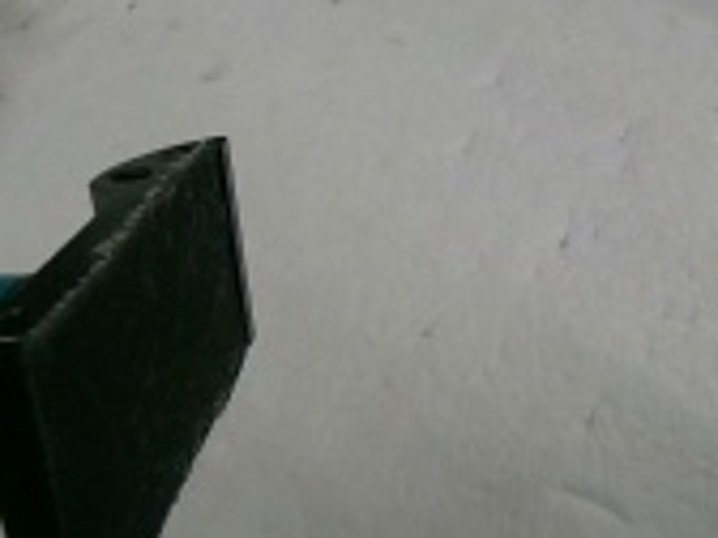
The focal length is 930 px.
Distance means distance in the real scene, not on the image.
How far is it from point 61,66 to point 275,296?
0.077 meters

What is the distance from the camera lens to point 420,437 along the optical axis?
0.132 metres

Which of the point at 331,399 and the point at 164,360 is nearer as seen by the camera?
the point at 164,360

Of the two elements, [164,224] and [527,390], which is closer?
[164,224]

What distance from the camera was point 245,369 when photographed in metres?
0.144

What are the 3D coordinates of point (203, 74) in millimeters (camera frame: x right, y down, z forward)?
(-29, -38, 188)

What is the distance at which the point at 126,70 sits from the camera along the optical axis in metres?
0.192

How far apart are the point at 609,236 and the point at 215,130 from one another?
0.248 feet

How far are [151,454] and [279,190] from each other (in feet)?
0.274

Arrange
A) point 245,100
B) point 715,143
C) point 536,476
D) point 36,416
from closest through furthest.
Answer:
1. point 36,416
2. point 536,476
3. point 715,143
4. point 245,100

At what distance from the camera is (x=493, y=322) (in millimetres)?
142

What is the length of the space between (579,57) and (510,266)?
53 mm

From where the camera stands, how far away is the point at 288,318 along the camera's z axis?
0.487 ft

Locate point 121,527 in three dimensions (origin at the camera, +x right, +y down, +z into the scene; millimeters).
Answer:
(-19, 21, 83)

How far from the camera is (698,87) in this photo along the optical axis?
6.58 inches

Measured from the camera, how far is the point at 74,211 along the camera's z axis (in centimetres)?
17.0

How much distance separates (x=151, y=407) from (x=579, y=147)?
99 mm

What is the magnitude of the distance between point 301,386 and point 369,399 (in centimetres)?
1.0

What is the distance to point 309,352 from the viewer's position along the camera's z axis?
144mm

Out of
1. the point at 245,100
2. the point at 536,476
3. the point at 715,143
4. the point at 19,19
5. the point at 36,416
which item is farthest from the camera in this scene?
the point at 19,19

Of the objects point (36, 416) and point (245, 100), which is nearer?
point (36, 416)

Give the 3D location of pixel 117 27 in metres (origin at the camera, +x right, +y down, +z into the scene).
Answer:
(-0.048, -0.050, 0.201)

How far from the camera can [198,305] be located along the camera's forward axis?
0.099m
